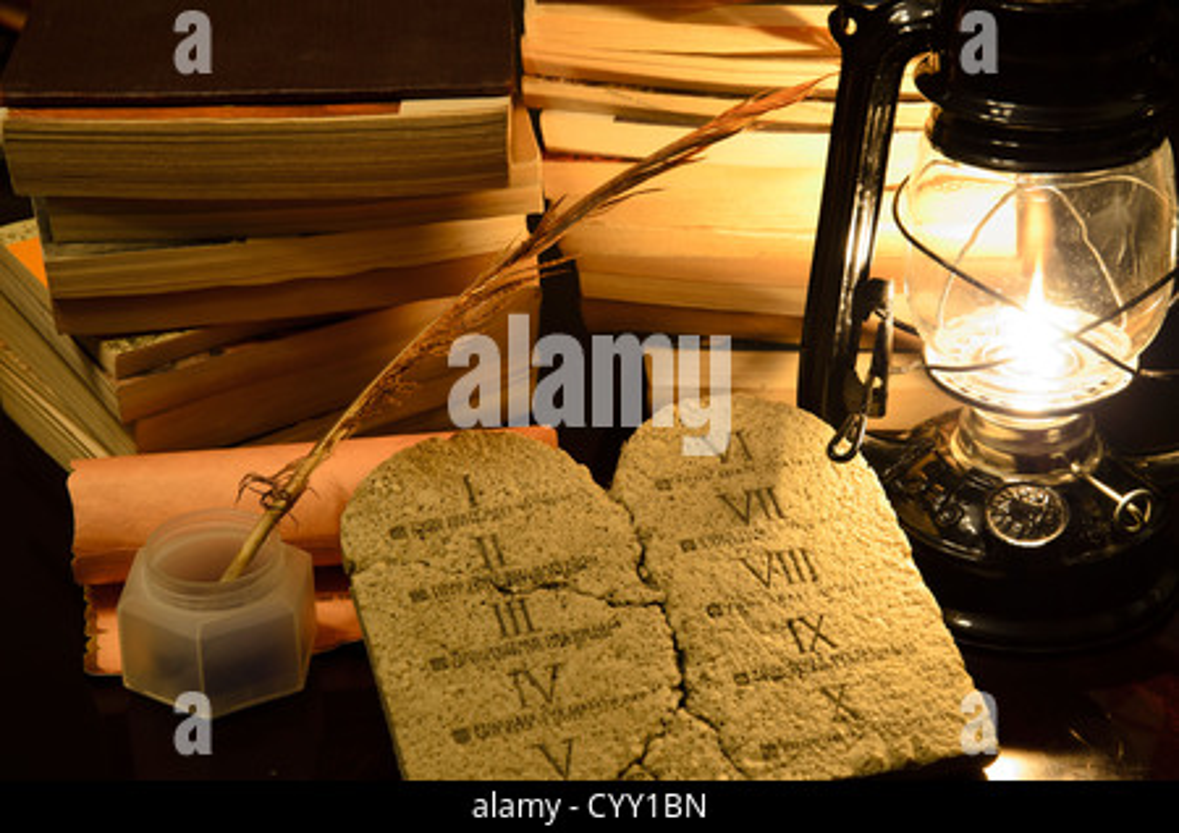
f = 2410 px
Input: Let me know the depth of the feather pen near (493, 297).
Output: 72.2 centimetres
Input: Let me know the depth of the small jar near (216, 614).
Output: 67.4 centimetres
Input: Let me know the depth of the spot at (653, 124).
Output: 80.3 centimetres
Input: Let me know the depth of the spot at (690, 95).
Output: 79.7 centimetres
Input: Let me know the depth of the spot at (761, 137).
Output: 80.1 centimetres
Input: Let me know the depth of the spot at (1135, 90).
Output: 65.1 centimetres
